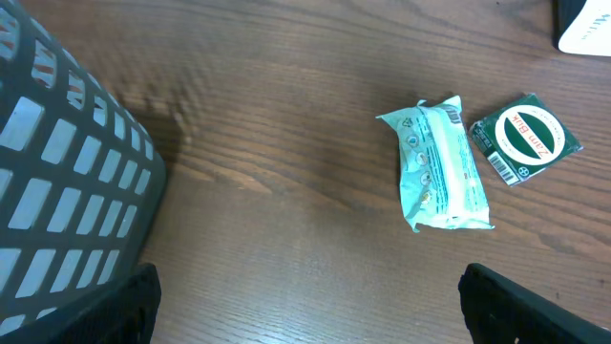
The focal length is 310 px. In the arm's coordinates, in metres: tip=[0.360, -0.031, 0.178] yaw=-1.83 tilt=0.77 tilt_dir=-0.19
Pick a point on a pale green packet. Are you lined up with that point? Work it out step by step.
Pale green packet: pixel (444, 204)
Going straight down, the gripper lands at: (319, 276)
Gap right in the image ≈ 0.101 m
Gap up in the image ≈ 0.057 m
Image right, in the arm's axes = (cos(yaw), sin(yaw)) = (cos(-1.83), sin(-1.83)) = (-0.256, -0.967)
Image up, in the arm's axes = (-sin(yaw), cos(yaw)) = (0.967, -0.256)
Move = gap right · image right + gap up · image up = 0.101 · (-0.256, -0.967) + 0.057 · (0.967, -0.256) = (0.029, -0.112) m
Target = tip + move = (0.360, -0.031) + (0.029, -0.112) = (0.389, -0.143) m
Distance to move = √(0.029² + (-0.112)²) = 0.116 m
Lined up (within 0.02 m)? 0.116 ≥ 0.02, so no
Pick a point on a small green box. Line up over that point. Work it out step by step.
Small green box: pixel (522, 139)
Going straight down, the gripper lands at: (319, 276)
Gap right in the image ≈ 0.177 m
Gap up in the image ≈ 0.114 m
Image right, in the arm's axes = (cos(yaw), sin(yaw)) = (cos(-1.83), sin(-1.83)) = (-0.256, -0.967)
Image up, in the arm's axes = (-sin(yaw), cos(yaw)) = (0.967, -0.256)
Move = gap right · image right + gap up · image up = 0.177 · (-0.256, -0.967) + 0.114 · (0.967, -0.256) = (0.065, -0.200) m
Target = tip + move = (0.360, -0.031) + (0.065, -0.200) = (0.425, -0.231) m
Distance to move = √(0.065² + (-0.200)²) = 0.210 m
Lined up before moving (within 0.02 m)? 0.210 ≥ 0.02, so no
